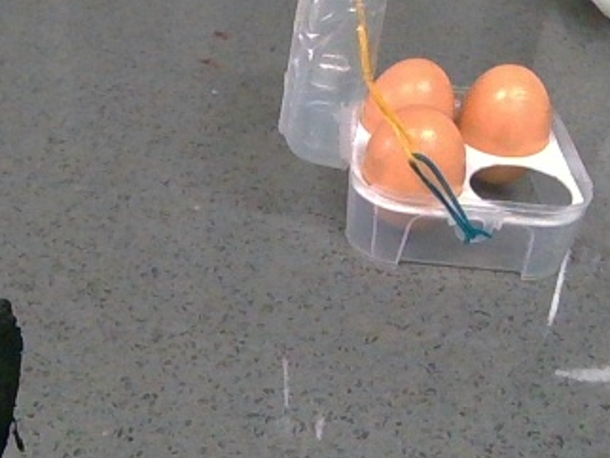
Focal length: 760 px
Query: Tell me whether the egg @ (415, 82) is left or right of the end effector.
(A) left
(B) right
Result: (B)
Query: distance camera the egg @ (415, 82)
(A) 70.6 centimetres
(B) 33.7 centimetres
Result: (B)
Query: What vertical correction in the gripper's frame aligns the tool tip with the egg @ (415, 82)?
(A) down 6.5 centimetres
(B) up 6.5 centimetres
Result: (A)
